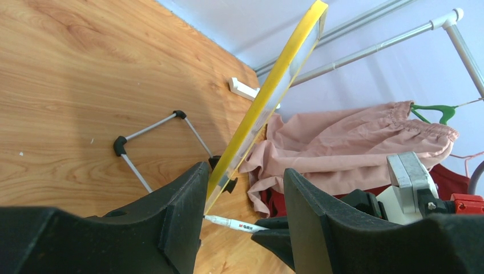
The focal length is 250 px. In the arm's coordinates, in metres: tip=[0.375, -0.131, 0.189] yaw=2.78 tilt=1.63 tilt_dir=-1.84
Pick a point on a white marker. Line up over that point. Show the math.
White marker: at (232, 224)
Where the gripper would land: (80, 236)
Gap right in the picture ≈ 0.104 m
Gap up in the picture ≈ 0.034 m
Picture right, in the arm's axes = (cos(yaw), sin(yaw)) = (cos(2.78), sin(2.78)) = (-0.935, 0.354)
Picture up, in the arm's axes = (-sin(yaw), cos(yaw)) = (-0.354, -0.935)
Move = gap right * picture right + gap up * picture up = 0.104 * (-0.935, 0.354) + 0.034 * (-0.354, -0.935) = (-0.109, 0.005) m
Goal = tip + move = (0.375, -0.131) + (-0.109, 0.005) = (0.266, -0.126) m
Distance to move = sqrt((-0.109)^2 + 0.005^2) = 0.109 m
Lined up before the move (within 0.02 m)? 0.109 >= 0.02, so no
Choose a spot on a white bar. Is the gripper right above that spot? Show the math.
White bar: at (123, 155)
Where the gripper would land: (80, 236)
Gap right in the picture ≈ 0.000 m
Gap up in the picture ≈ 0.096 m
Picture right, in the arm's axes = (cos(yaw), sin(yaw)) = (cos(2.78), sin(2.78)) = (-0.935, 0.354)
Picture up, in the arm's axes = (-sin(yaw), cos(yaw)) = (-0.354, -0.935)
Move = gap right * picture right + gap up * picture up = 0.000 * (-0.935, 0.354) + 0.096 * (-0.354, -0.935) = (-0.034, -0.090) m
Goal = tip + move = (0.375, -0.131) + (-0.034, -0.090) = (0.341, -0.221) m
Distance to move = sqrt((-0.034)^2 + (-0.090)^2) = 0.096 m
Lined up (within 0.02 m)? 0.096 >= 0.02, so no
